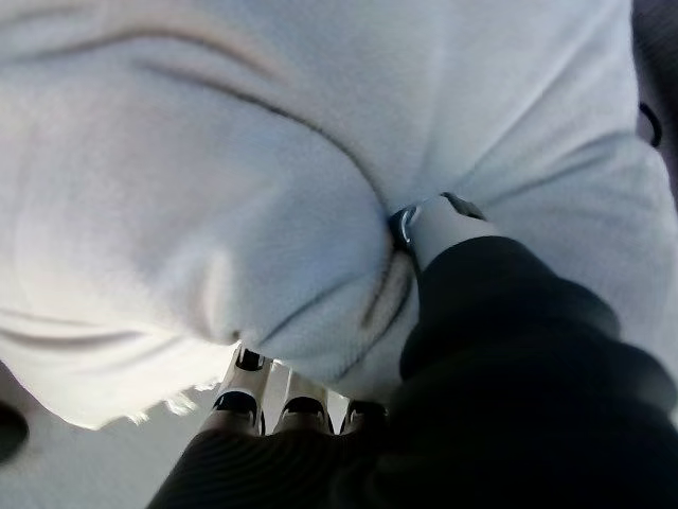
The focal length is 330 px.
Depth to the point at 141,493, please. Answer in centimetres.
35.1
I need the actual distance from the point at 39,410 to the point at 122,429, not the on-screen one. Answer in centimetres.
7.8
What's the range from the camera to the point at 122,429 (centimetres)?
35.3
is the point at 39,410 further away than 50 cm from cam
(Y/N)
N
